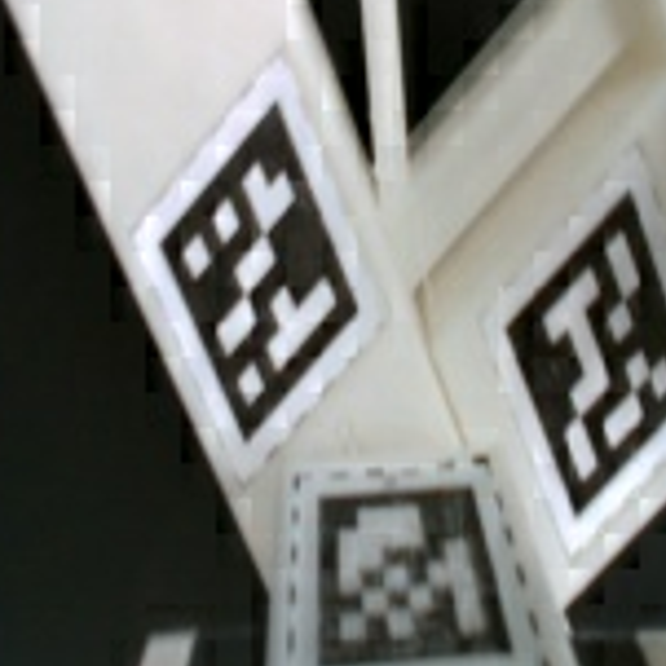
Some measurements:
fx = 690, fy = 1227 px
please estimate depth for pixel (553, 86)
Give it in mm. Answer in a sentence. In this image, the depth of pixel (553, 86) is roughly 95 mm.
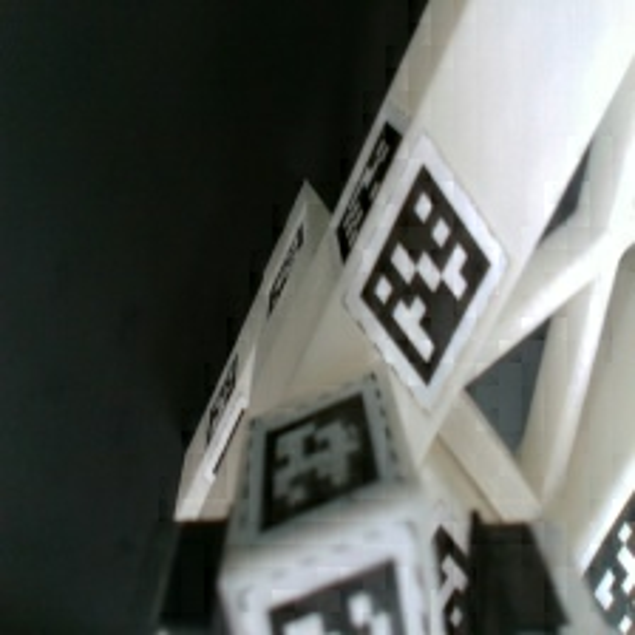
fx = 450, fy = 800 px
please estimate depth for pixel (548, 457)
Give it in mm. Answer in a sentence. In this image, the depth of pixel (548, 457) is roughly 113 mm.
